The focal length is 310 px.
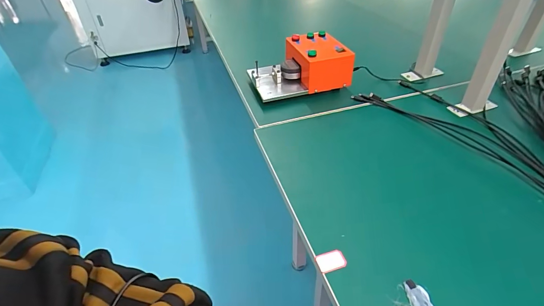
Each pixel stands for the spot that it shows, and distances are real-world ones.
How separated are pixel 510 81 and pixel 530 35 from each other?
0.21m

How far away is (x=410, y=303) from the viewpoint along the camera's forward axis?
1.136 ft

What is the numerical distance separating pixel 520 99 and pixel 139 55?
2679 mm

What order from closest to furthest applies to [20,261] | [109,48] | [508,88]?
[20,261] → [508,88] → [109,48]

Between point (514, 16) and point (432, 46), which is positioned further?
point (432, 46)

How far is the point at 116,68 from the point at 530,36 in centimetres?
270.7

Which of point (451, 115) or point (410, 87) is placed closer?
point (451, 115)

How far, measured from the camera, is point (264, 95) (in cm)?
68.8

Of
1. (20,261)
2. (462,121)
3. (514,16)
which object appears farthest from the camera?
(462,121)

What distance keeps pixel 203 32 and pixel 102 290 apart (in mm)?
2754

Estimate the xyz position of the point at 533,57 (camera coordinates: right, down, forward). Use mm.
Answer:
(697, -255, 816)

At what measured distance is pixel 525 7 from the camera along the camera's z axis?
19.91 inches

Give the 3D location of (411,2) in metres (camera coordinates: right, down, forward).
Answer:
(0.646, -0.700, 1.423)

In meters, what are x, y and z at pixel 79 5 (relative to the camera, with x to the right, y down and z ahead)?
(-1.463, -1.121, 2.331)

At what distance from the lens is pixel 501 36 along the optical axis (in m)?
0.54

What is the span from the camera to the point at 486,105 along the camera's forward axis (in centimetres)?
62.7

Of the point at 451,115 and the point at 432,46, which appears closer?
the point at 451,115

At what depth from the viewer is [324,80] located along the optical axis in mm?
669

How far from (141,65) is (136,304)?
2.65 meters

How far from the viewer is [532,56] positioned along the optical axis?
0.81m

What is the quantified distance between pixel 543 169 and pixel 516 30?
0.787 ft

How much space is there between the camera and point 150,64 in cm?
260.6

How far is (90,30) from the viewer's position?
95.30 inches
